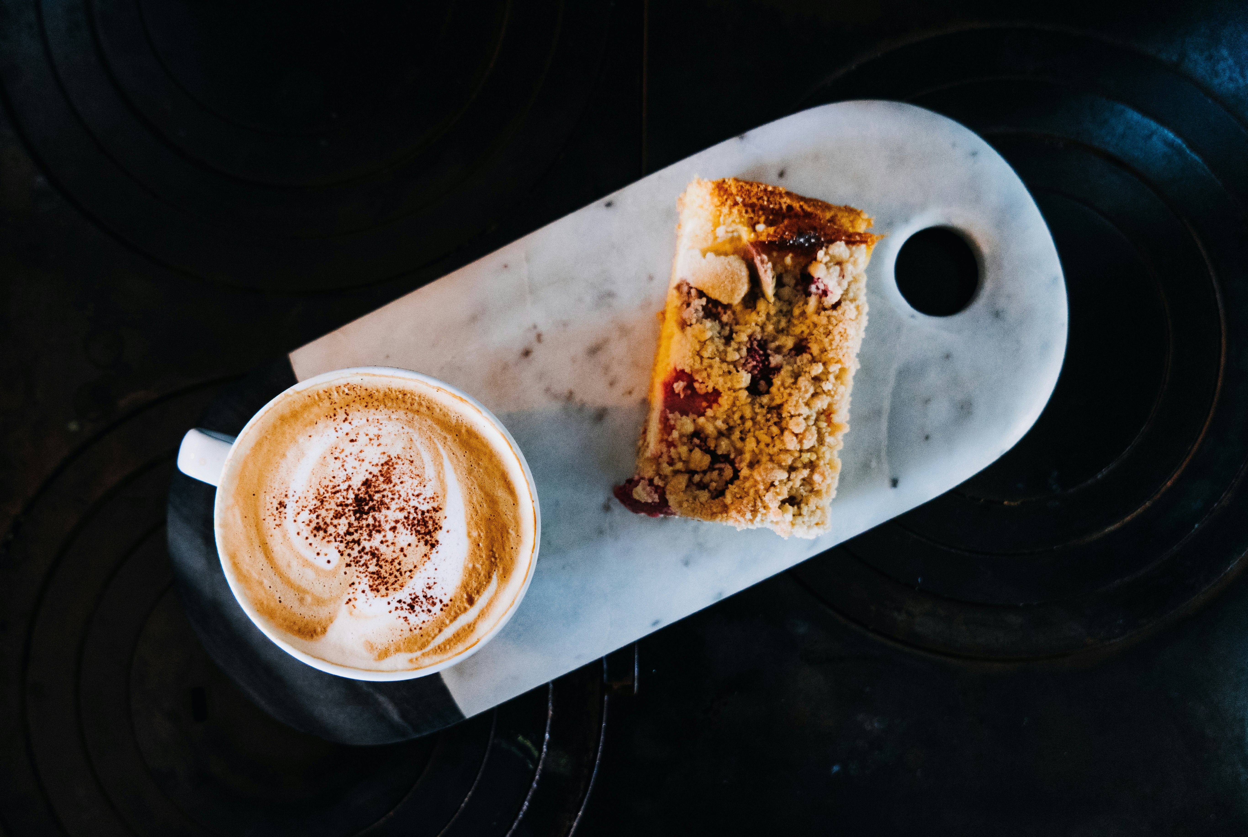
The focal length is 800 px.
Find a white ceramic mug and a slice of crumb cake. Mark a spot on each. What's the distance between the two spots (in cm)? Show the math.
White ceramic mug: at (220, 459), depth ≈ 23.1 cm
Slice of crumb cake: at (755, 361), depth ≈ 25.2 cm
Gap in the image plane ≈ 16.1 cm
Depth gap = 25.2 - 23.1 = 2.1 cm
Straight-line distance = √(gap in the image plane² + depth gap²) = √(16.1² + 2.1²) = 16.2 cm
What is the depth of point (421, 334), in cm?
27.4
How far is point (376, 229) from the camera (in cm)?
32.7
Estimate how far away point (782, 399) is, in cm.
25.2
